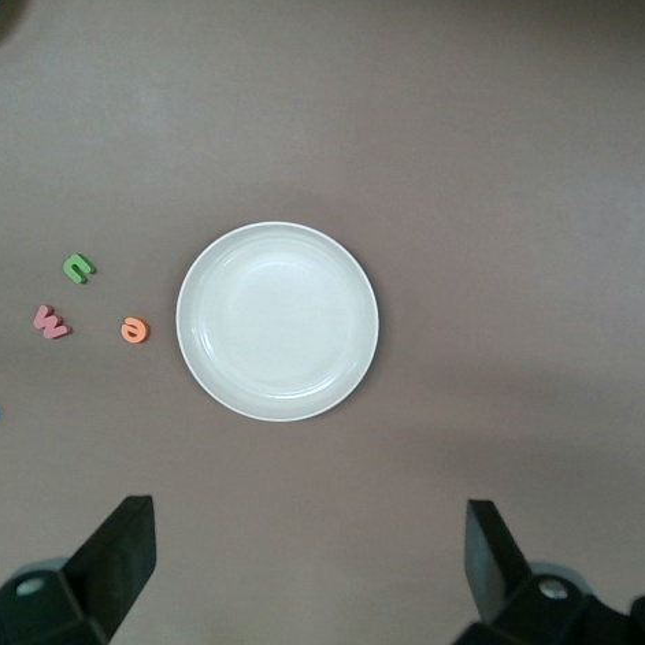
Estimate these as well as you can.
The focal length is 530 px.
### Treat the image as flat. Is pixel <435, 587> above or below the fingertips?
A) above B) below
B

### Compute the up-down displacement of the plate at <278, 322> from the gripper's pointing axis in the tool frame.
Up 12 millimeters.

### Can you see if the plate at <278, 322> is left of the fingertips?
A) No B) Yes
B

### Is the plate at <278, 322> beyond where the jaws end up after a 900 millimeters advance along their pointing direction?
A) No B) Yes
A

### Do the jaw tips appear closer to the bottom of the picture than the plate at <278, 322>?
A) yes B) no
A

